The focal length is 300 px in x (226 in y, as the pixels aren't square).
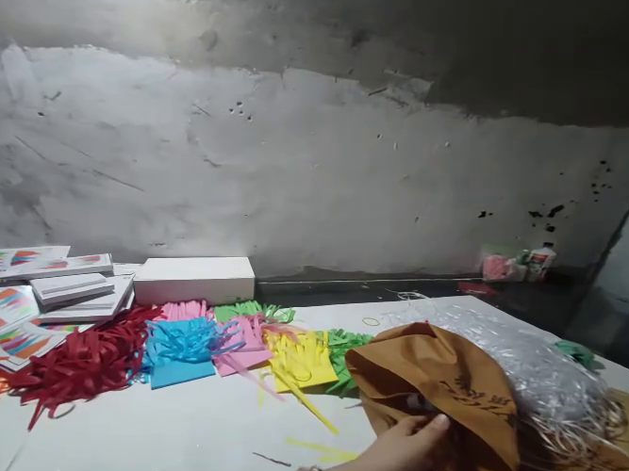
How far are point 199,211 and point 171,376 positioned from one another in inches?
26.71

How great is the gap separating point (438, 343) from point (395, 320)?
0.293 metres

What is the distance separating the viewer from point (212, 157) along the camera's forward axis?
0.951 m

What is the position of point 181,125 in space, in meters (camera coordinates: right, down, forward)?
(-0.407, -0.441, 0.906)

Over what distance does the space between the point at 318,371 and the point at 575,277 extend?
1600 mm

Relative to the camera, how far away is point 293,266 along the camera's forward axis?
46.47 inches

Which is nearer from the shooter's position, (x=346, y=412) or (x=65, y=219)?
(x=346, y=412)

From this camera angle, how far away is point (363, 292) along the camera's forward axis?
3.649 ft

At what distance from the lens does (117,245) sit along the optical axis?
3.167 feet

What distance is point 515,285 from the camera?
1.463 m

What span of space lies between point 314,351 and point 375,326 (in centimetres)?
27.1

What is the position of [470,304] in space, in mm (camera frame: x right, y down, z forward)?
(523, 315, 1062)

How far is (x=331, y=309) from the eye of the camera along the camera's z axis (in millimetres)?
947

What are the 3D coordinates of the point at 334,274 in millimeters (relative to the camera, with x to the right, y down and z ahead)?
(77, 219, 1248)

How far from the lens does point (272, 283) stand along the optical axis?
3.838 feet

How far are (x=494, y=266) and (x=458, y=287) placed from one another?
19.2 centimetres

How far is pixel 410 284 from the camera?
1.322m

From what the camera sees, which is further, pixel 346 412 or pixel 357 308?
pixel 357 308

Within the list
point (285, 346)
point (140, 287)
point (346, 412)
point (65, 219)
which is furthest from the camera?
point (65, 219)

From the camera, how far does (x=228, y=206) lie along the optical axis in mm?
1021

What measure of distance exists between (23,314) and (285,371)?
66.5 centimetres

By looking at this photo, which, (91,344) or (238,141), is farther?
(238,141)

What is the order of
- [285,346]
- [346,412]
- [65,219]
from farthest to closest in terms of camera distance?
1. [65,219]
2. [285,346]
3. [346,412]
